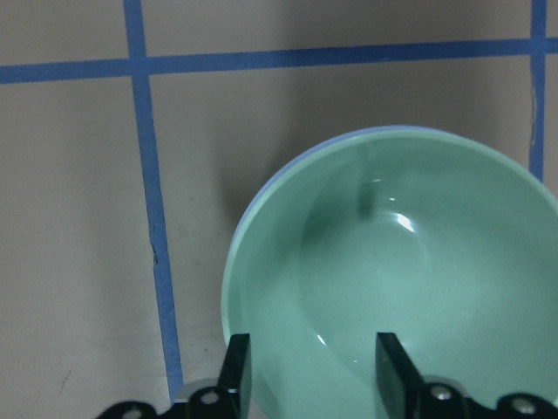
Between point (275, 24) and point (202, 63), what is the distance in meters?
0.05

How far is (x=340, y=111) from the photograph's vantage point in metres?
0.24

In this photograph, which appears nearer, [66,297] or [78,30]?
[78,30]

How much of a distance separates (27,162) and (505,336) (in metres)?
0.28

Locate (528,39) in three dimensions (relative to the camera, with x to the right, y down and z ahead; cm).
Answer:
(15.0, -10.4, 24.4)

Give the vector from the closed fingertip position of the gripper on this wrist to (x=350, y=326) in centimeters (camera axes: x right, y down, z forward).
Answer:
(2.8, 1.0, 7.7)

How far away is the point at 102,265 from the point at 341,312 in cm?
14.6

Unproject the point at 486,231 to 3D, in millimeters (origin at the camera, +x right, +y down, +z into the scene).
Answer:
(111, 11, 218)

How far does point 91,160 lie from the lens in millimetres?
235

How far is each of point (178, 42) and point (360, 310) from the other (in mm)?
188

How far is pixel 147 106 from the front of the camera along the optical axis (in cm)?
23.3

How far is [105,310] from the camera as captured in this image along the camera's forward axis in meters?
0.25

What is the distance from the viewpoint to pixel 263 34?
231 millimetres

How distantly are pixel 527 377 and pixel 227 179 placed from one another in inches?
7.25

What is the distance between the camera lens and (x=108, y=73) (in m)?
0.23

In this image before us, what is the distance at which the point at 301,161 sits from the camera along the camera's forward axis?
0.555ft

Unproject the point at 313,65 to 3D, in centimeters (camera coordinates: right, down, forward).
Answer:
(1.9, -8.5, 23.6)

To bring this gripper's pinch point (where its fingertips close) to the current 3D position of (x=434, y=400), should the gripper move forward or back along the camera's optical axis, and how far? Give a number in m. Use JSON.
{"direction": "back", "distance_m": 0.053}

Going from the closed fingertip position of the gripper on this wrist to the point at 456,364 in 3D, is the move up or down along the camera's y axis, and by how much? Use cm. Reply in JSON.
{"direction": "down", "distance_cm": 2.3}

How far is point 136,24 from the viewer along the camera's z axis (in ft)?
0.74

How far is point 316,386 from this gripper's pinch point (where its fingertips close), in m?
0.05

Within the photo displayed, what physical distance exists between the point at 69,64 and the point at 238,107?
97mm

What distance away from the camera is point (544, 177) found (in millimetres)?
259

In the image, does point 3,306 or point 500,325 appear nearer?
point 500,325

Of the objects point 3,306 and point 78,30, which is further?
point 3,306
